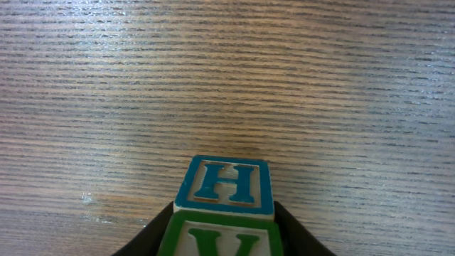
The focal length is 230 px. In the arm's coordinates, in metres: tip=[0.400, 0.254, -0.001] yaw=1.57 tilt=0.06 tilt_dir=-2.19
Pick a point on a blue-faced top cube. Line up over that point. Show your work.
Blue-faced top cube: at (226, 185)
Going straight down, the gripper lands at: (225, 199)
Offset right in the picture ≈ 0.001 m
Offset up in the picture ≈ 0.021 m
Picture right, in the arm's axes = (cos(yaw), sin(yaw)) = (cos(1.57), sin(1.57)) = (0.001, 1.000)
Picture up, in the arm's axes = (-sin(yaw), cos(yaw)) = (-1.000, 0.001)
Move = offset right * picture right + offset up * picture up = 0.001 * (0.001, 1.000) + 0.021 * (-1.000, 0.001) = (-0.021, 0.001) m
Target = tip + move = (0.400, 0.254) + (-0.021, 0.001) = (0.379, 0.255) m
Distance to move = sqrt((-0.021)^2 + 0.001^2) = 0.021 m
Lined up to begin with (within 0.02 m)? 0.021 >= 0.02, so no
